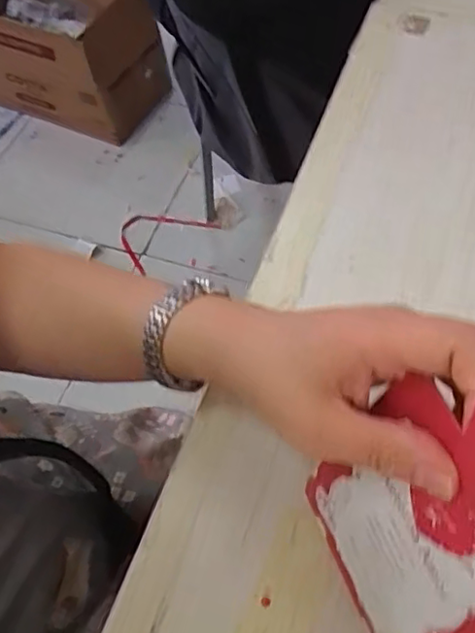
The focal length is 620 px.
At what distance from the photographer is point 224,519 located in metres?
0.32

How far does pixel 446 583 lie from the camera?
22.4 cm

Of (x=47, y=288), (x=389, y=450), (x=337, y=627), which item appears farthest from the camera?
(x=47, y=288)

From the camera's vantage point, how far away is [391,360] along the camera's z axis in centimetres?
21.6

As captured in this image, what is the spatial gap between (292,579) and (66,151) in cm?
140.8

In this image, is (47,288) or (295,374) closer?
(295,374)

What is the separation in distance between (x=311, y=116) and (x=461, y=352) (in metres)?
0.70

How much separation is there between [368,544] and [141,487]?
0.904ft

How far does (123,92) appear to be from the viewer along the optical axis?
157.0cm

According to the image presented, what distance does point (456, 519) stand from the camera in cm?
21.7

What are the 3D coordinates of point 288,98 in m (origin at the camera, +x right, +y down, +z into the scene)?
(0.071, -0.298, 0.825)

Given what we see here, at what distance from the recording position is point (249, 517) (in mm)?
320

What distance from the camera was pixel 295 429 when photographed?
0.805ft

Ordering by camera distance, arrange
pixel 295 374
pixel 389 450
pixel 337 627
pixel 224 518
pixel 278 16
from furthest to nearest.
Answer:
1. pixel 278 16
2. pixel 224 518
3. pixel 337 627
4. pixel 295 374
5. pixel 389 450

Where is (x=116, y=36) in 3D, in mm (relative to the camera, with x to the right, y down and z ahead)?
(-295, -684, 1494)

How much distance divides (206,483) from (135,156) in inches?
47.99

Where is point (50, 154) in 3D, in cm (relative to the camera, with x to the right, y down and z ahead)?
(-45.8, -40.1, 154.7)

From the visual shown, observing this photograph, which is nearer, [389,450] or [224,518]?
[389,450]

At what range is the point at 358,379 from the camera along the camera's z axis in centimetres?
22.7

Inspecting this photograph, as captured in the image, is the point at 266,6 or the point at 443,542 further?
the point at 266,6

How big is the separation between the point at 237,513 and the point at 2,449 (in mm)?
188

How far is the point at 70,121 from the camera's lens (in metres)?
1.49

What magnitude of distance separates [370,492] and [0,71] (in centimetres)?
149.4
